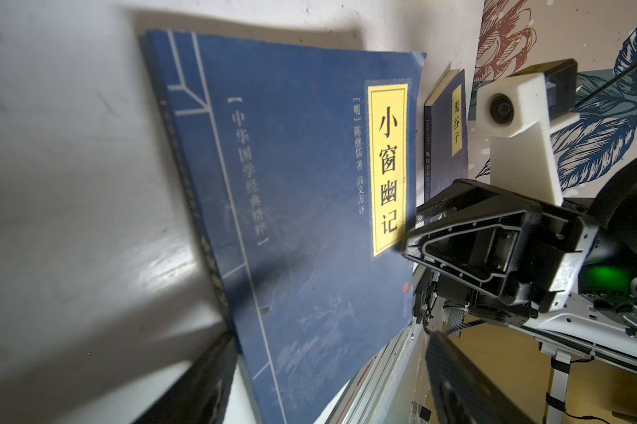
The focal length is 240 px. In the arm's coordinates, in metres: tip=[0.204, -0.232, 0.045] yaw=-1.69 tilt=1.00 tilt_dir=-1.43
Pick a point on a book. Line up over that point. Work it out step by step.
Book: at (288, 122)
Spot straight below the gripper: (281, 318)
Error right in the picture ~ 0.006 m
Error up in the picture ~ 0.078 m
Picture right, in the arm's axes = (cos(yaw), sin(yaw)) = (cos(-1.69), sin(-1.69)) = (-0.119, -0.993)
Picture up, in the arm's axes = (-sin(yaw), cos(yaw)) = (0.993, -0.119)
Move = error right * picture right + error up * picture up = 0.006 * (-0.119, -0.993) + 0.078 * (0.993, -0.119) = (0.077, -0.015) m
Target = tip + move = (0.204, -0.232) + (0.077, -0.015) = (0.281, -0.247) m
Length of the move = sqrt(0.077**2 + (-0.015)**2) = 0.078 m
Lined up before moving (within 0.02 m)? 0.078 >= 0.02, so no
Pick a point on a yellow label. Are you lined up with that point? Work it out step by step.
Yellow label: at (387, 98)
Spot straight below the gripper: (281, 318)
Error right in the picture ~ 0.066 m
Error up in the picture ~ 0.094 m
Picture right, in the arm's axes = (cos(yaw), sin(yaw)) = (cos(-1.69), sin(-1.69)) = (-0.119, -0.993)
Picture up, in the arm's axes = (-sin(yaw), cos(yaw)) = (0.993, -0.119)
Move = error right * picture right + error up * picture up = 0.066 * (-0.119, -0.993) + 0.094 * (0.993, -0.119) = (0.085, -0.077) m
Target = tip + move = (0.204, -0.232) + (0.085, -0.077) = (0.289, -0.309) m
Length of the move = sqrt(0.085**2 + (-0.077)**2) = 0.115 m
Lined up (within 0.02 m)? 0.115 >= 0.02, so no
